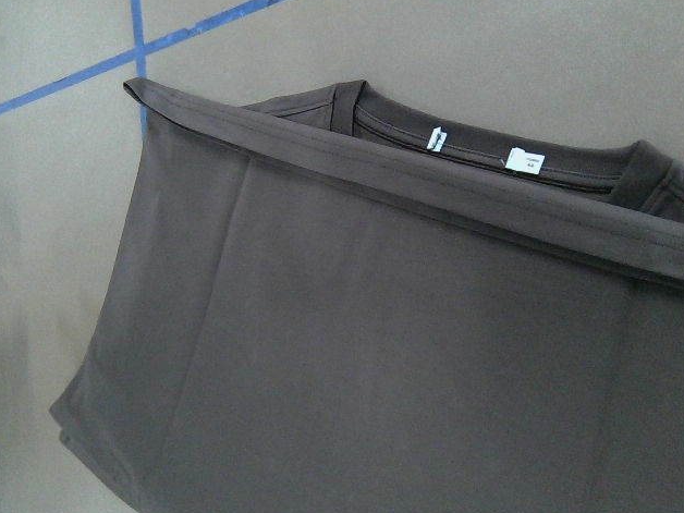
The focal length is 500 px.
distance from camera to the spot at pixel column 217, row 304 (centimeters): 36.8
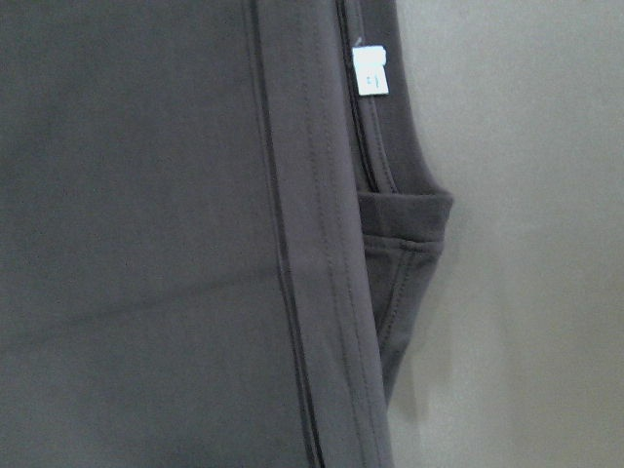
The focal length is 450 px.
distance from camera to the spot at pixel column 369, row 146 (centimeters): 17.7
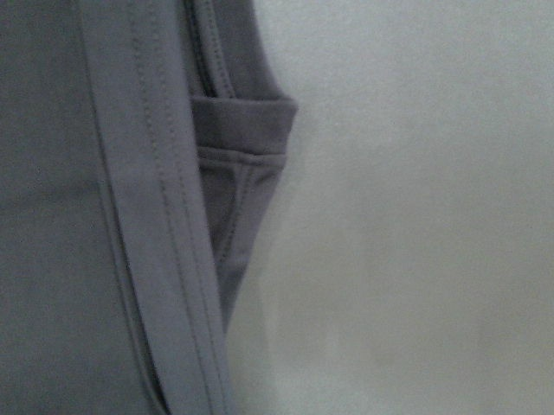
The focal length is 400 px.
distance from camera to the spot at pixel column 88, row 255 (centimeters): 13.8
